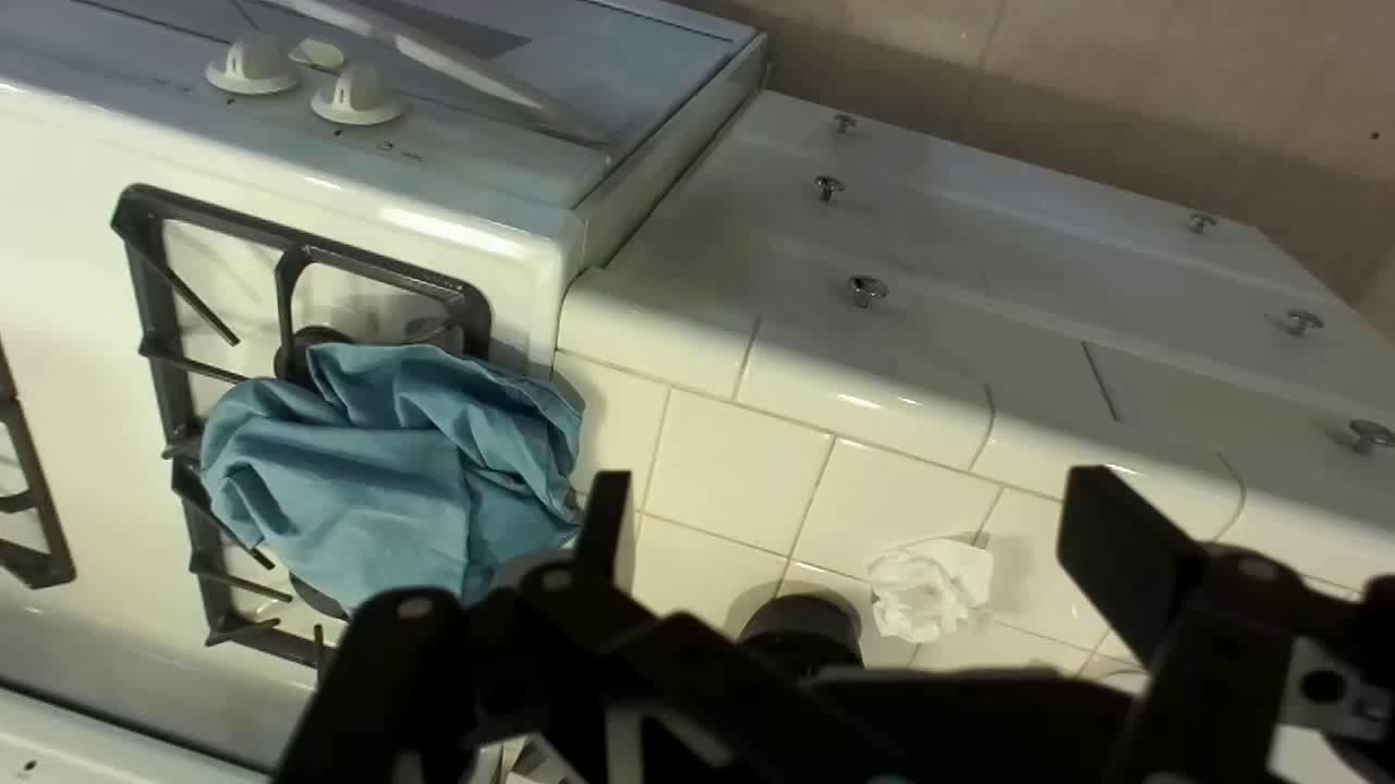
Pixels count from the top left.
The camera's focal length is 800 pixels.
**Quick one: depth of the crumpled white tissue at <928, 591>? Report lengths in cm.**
56.5 centimeters

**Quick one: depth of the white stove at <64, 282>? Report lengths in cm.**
56.9 centimeters

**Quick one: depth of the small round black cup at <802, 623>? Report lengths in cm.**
58.7 centimeters

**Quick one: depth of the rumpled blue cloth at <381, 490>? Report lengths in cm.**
51.2 centimeters

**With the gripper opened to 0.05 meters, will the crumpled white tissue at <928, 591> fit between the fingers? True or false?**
false

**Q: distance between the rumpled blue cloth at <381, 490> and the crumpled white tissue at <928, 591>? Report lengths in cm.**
37.6 centimeters

